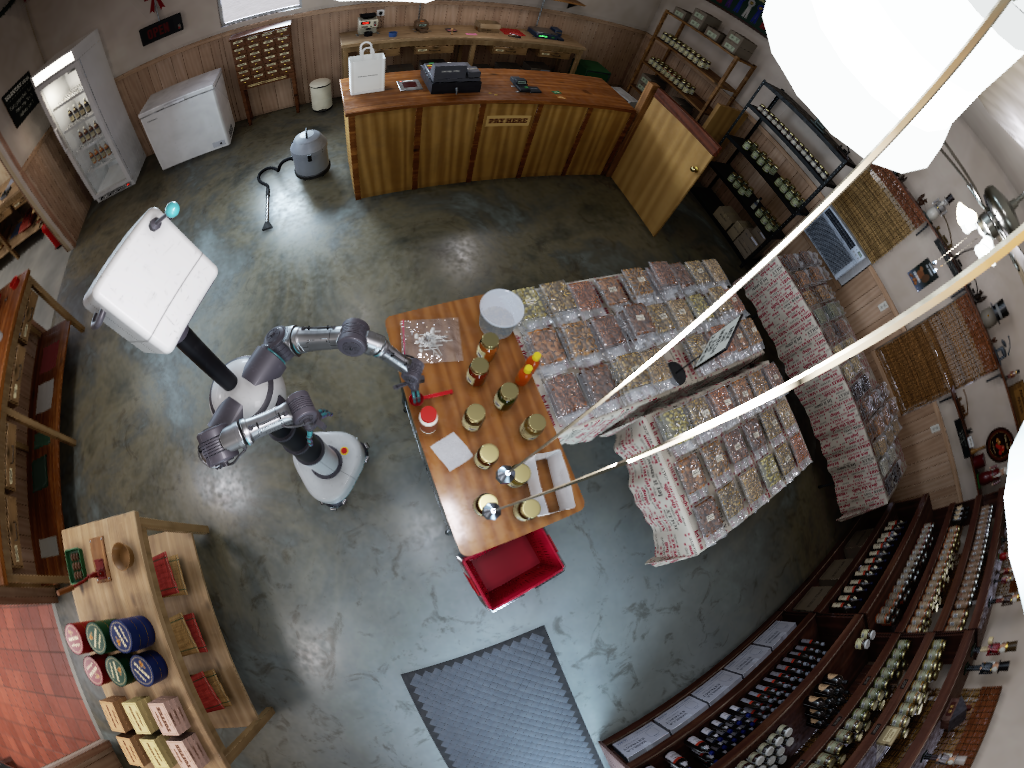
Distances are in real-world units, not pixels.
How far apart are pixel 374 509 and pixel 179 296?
1902mm

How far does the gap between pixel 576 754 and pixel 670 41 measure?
7027mm

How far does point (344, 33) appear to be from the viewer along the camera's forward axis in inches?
107.20

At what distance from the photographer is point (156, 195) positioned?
2529 millimetres

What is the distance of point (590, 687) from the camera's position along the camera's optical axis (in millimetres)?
1934

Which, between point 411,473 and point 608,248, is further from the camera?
point 608,248

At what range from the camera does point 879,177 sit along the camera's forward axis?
209.6 cm

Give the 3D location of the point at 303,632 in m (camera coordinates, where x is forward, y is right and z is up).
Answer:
(1.728, -1.220, -1.455)

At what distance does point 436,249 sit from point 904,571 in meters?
4.66

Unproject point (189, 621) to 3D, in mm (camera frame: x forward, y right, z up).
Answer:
(1330, -1774, -1307)

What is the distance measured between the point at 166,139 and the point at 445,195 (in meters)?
3.26

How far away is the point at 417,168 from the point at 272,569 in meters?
3.17

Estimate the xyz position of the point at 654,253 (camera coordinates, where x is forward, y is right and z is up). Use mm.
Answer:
(3433, 1370, 1254)

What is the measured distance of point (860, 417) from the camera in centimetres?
233.8

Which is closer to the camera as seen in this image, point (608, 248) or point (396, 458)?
point (396, 458)

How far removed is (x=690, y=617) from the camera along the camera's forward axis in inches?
87.73

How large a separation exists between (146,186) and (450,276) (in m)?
3.85

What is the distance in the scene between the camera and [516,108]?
2634mm

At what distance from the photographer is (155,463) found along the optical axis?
1.82 m

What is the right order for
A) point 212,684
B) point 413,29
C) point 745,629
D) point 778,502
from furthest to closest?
point 413,29
point 778,502
point 745,629
point 212,684

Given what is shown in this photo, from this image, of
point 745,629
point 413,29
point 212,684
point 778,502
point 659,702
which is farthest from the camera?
point 413,29

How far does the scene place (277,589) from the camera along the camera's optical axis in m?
1.79

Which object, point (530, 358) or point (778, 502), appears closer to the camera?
point (530, 358)
